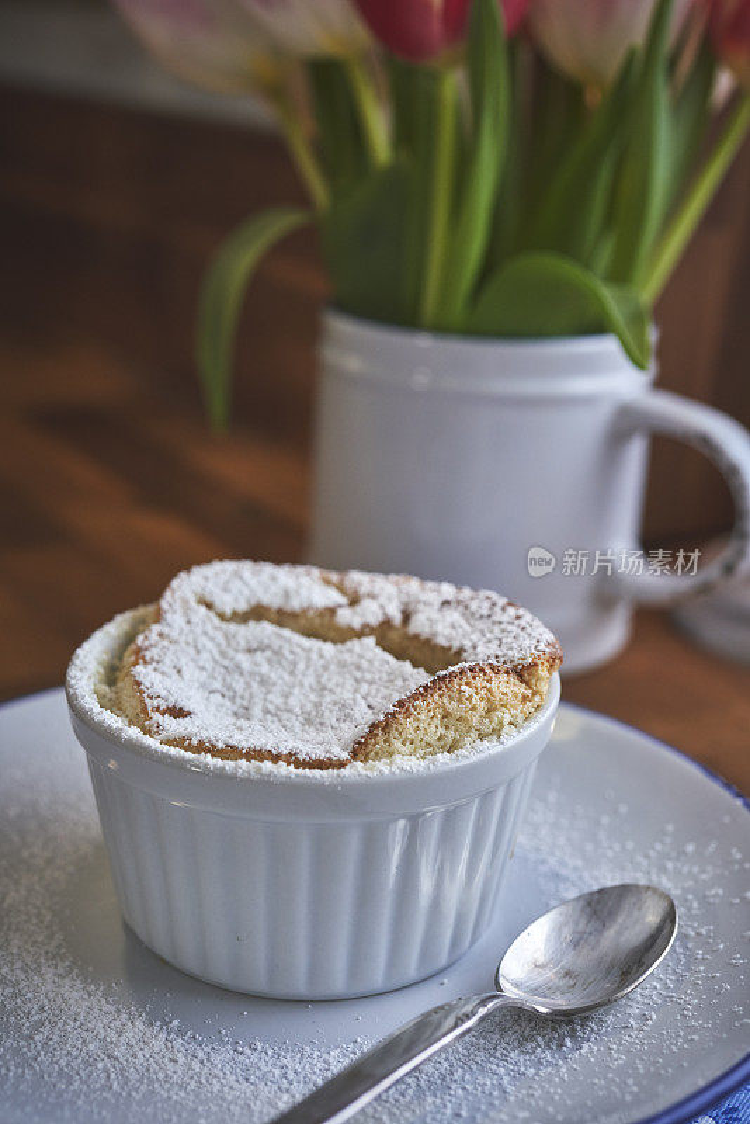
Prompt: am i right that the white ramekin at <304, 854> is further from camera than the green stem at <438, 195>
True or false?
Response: False

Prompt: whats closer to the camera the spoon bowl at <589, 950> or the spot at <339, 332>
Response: spoon bowl at <589, 950>

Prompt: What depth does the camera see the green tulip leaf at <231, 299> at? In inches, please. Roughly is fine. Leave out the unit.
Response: 20

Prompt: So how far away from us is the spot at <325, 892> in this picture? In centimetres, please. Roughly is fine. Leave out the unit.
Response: 35

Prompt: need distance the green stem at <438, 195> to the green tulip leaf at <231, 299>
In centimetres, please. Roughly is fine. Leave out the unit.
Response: 7

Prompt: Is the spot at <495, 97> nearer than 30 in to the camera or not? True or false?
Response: True

